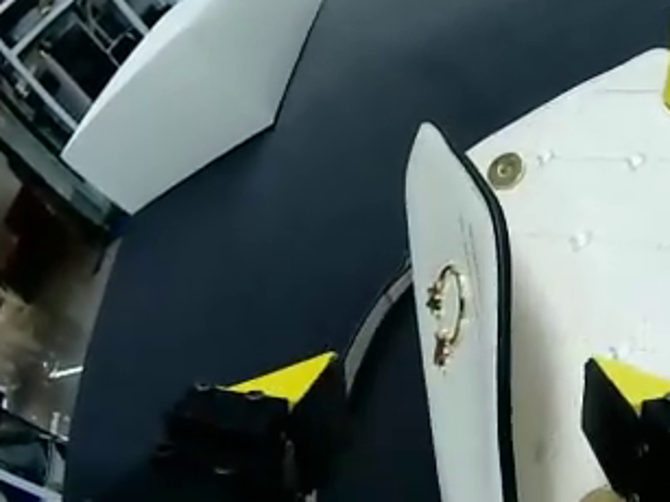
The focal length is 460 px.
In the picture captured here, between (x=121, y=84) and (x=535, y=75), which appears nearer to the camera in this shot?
(x=535, y=75)

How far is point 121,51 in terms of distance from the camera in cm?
343.4

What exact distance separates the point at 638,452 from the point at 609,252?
0.313ft

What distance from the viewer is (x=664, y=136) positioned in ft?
0.47

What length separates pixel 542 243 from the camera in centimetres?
16.4

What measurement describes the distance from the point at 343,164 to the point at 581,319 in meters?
0.26

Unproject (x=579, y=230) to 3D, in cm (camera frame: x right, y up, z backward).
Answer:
(9.1, 0.7, -15.6)

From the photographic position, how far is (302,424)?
9.3 centimetres

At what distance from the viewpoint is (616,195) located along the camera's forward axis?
15.1 centimetres

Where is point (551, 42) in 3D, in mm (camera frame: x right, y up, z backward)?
(158, 159, -297)

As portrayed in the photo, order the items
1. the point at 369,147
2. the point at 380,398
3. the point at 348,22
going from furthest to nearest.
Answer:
the point at 348,22
the point at 369,147
the point at 380,398

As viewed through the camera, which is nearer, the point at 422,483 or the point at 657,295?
the point at 657,295

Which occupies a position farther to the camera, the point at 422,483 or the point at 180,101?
the point at 180,101

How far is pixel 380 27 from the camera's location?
0.49m

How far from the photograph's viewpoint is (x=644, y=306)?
12.6 centimetres

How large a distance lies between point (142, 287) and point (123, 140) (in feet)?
0.60

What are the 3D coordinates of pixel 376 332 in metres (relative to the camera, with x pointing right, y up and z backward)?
(0.022, -0.046, -0.260)

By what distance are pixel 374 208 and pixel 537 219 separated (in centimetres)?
15.7

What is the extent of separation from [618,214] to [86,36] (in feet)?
13.51

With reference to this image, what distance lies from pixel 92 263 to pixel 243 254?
3.68 metres

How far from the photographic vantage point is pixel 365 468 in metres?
0.22

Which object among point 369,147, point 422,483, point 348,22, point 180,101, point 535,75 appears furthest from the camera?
point 348,22

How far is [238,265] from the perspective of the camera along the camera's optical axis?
15.33 inches
